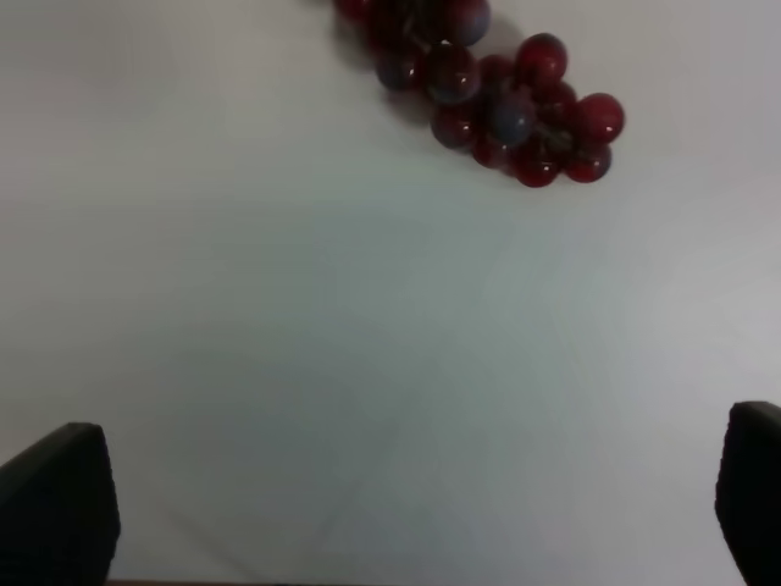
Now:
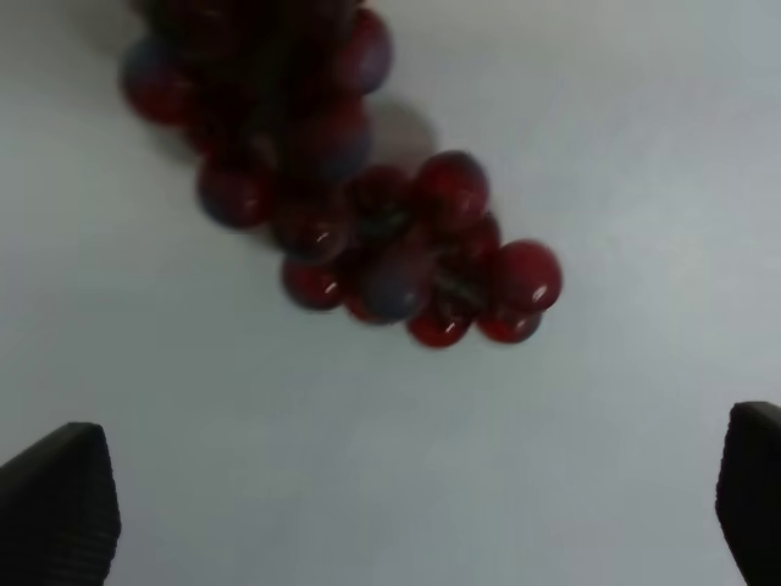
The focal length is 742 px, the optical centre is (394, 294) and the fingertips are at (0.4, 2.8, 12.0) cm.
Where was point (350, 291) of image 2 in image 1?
[479, 129]
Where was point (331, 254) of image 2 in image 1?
[468, 95]
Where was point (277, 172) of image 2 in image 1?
[427, 52]
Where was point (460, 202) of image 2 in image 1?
[548, 64]
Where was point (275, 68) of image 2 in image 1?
out of view
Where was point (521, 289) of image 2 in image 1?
[596, 125]
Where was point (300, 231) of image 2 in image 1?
[447, 79]
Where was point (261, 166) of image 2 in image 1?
[417, 50]
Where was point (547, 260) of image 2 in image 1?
[612, 105]
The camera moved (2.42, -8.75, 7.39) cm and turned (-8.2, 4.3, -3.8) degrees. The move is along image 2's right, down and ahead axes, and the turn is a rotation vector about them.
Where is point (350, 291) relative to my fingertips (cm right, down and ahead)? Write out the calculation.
Match in image 1: (479, 129)
Lens distortion: small
Corrected for the turn = (479, 129) rotated by (8.2, -4.3, 3.8) degrees = (440, 19)
Disparity in y = 19 - 291 = -272 px
Pixels from centre = 19 - 294 = -275 px
Depth = (focal length × move down - pixels from centre × move ahead) / disparity = (742 × (-8.75) - (-275) × 7.39) / (-272) = (-6492.5 - (-2032.25)) / (-272) = -4460.25 / (-272) = 16.4 cm
Right of the camera = (x - centre x) × depth / focal length = (350 - 394) × 16.4 / 742 = -1.0 cm
Down from the camera = (y - centre y) × depth / focal length = (291 - 294) × 16.4 / 742 = -0.1 cm
From the fingertips = (right, down, depth) - fingertips = (-1.0, -0.1, 16.4) - (0.4, 2.8, 12.0) = (-1.4, -2.9, 4.4) cm
Would the fingertips close on that exact spot? no
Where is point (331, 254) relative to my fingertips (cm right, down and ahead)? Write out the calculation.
Match in image 1: (468, 95)
Lens distortion: small
Corrected for the turn = (468, 95) rotated by (8.2, -4.3, 3.8) degrees = (432, -19)
Disparity in y = -19 - 254 = -273 px
Pixels from centre = -19 - 294 = -313 px
Depth = (focal length × move down - pixels from centre × move ahead) / disparity = (742 × (-8.75) - (-313) × 7.39) / (-273) = (-6492.5 - (-2313.07)) / (-273) = -4179.43 / (-273) = 15.3 cm
Right of the camera = (x - centre x) × depth / focal length = (331 - 394) × 15.3 / 742 = -1.3 cm
Down from the camera = (y - centre y) × depth / focal length = (254 - 294) × 15.3 / 742 = -0.8 cm
From the fingertips = (right, down, depth) - fingertips = (-1.3, -0.8, 15.3) - (0.4, 2.8, 12.0) = (-1.7, -3.6, 3.3) cm
Would the fingertips close on that exact spot? no
